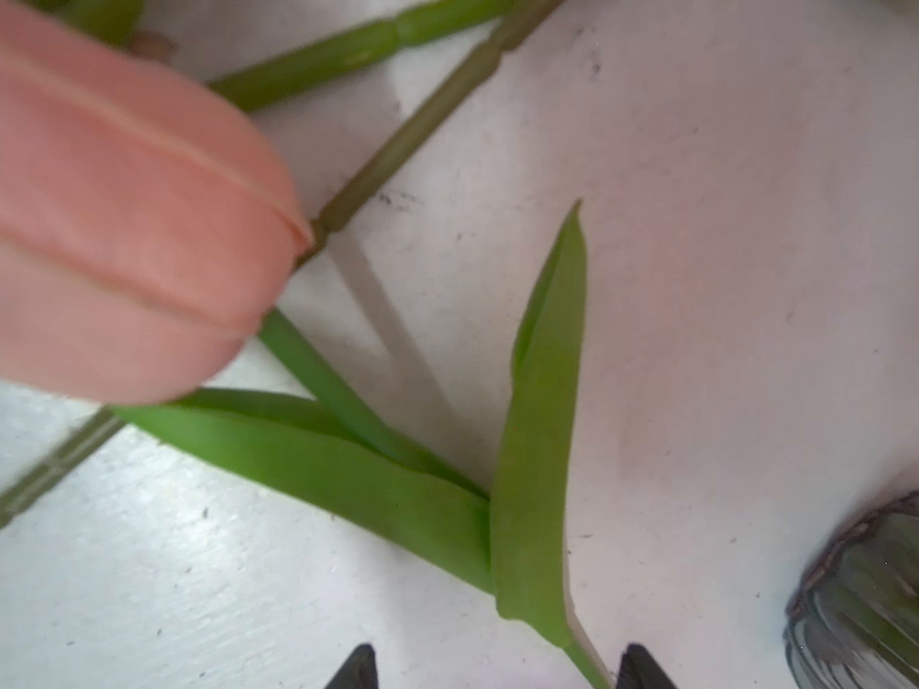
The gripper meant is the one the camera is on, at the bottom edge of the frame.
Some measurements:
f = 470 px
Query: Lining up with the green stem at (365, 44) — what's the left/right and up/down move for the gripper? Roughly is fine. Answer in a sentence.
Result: Jog 2 centimetres left and 10 centimetres up.
